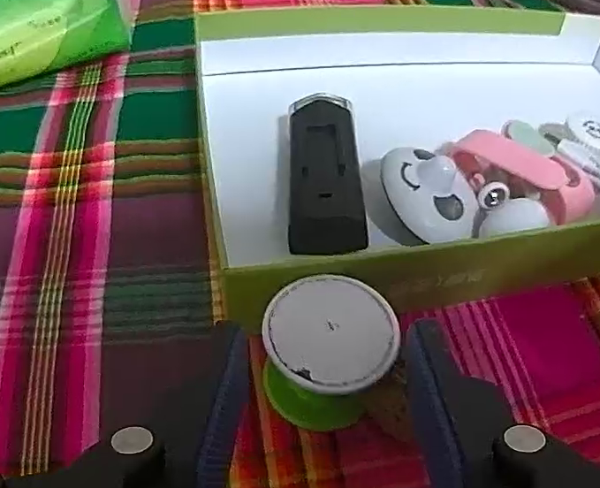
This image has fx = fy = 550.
Going straight from the green-and-white box at [459, 278] to the green tissue pack at [8, 21] covers 10 inches.
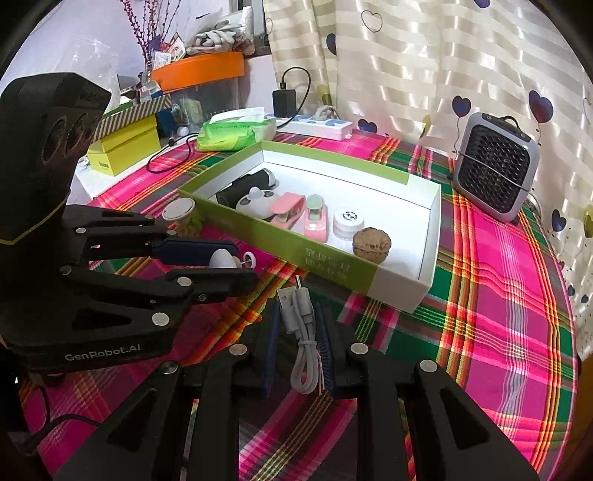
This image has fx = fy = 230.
Going straight from the point at [398, 308] to the point at [249, 320] covers 4 inches.
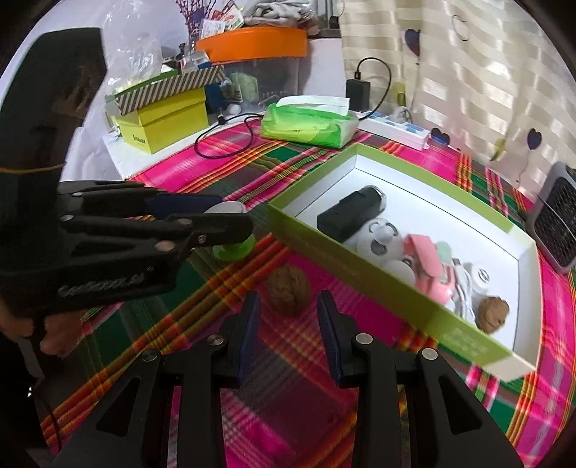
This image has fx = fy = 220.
Going straight from the point at [172, 361] to the point at [315, 313] covers 4 inches.
